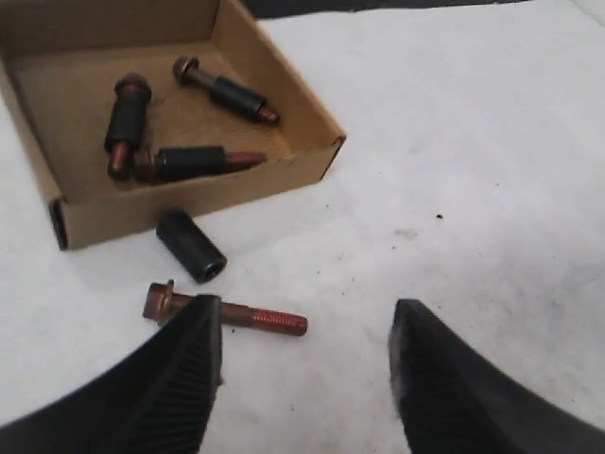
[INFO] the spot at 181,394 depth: 8.6 cm
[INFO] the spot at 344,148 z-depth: 30.1 cm
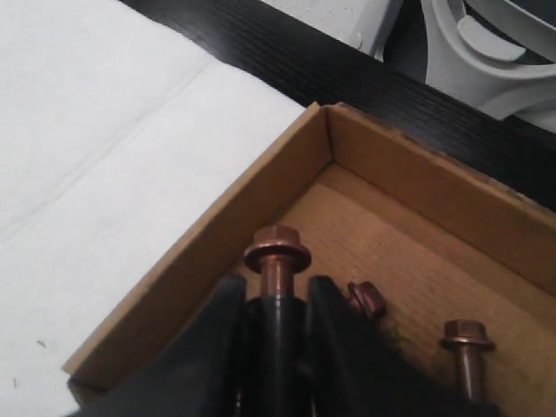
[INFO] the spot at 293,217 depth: 21.8 cm
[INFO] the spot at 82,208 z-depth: 23.4 cm
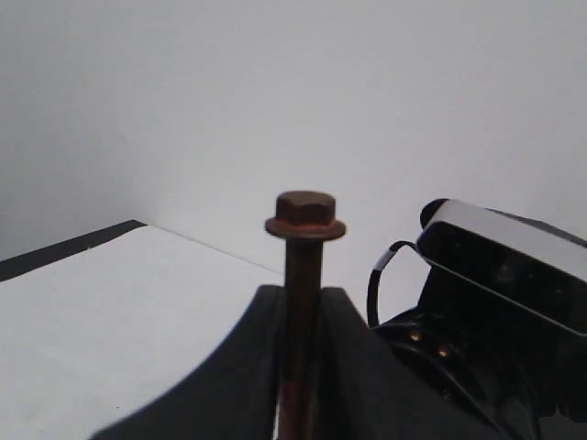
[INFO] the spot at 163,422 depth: 6.1 cm
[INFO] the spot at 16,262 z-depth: 57.2 cm
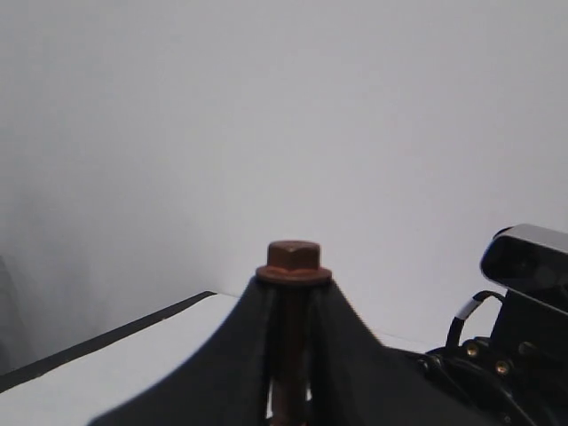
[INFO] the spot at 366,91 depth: 65.0 cm
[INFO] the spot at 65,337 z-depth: 110.5 cm
